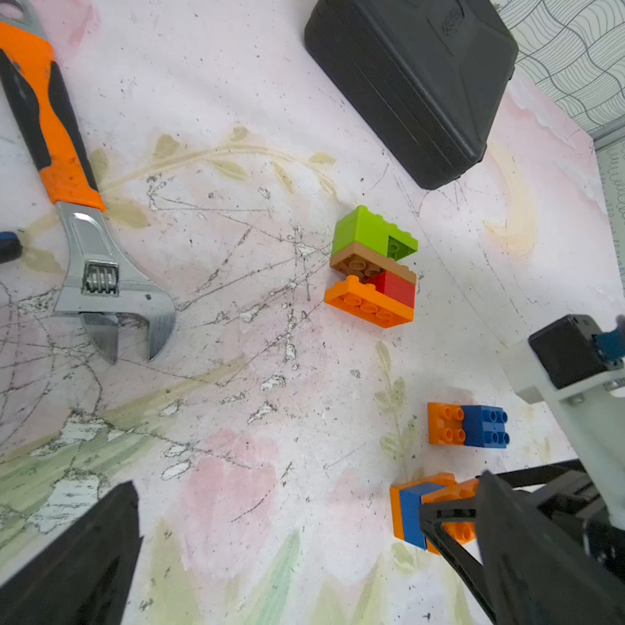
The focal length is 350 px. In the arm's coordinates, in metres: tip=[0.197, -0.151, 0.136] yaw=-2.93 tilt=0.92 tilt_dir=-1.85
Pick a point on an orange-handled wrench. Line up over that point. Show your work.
Orange-handled wrench: at (44, 120)
Spot straight below the gripper: (191, 463)
Offset right in the image ≈ -0.096 m
Offset up in the image ≈ 0.160 m
Image right, in the arm's axes = (cos(yaw), sin(yaw)) = (cos(-2.93), sin(-2.93)) = (-0.978, -0.210)
Image up, in the arm's axes = (-sin(yaw), cos(yaw)) = (0.210, -0.978)
Move = offset right · image right + offset up · image up = -0.096 · (-0.978, -0.210) + 0.160 · (0.210, -0.978) = (0.127, -0.136) m
New position = tip + move = (0.197, -0.151) + (0.127, -0.136) = (0.324, -0.287) m
Distance to move = √(0.127² + (-0.136)²) = 0.186 m
Lined up already (within 0.02 m)? 0.186 ≥ 0.02, so no
